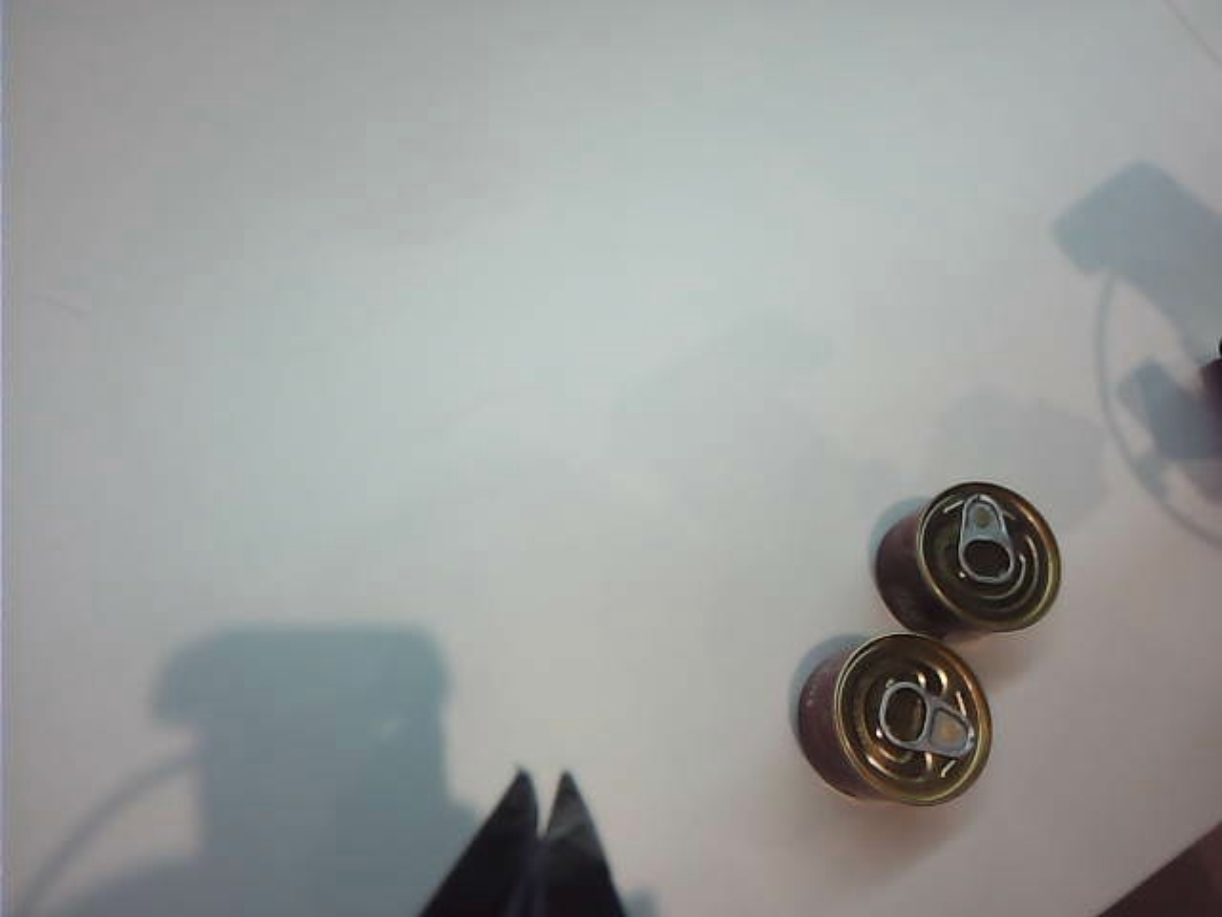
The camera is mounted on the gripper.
A grasp on the can seen at (892,711) requires a jaw opening of about 0.062 metres.
The can seen at (892,711) lies at roughly 0.282 metres from the camera.
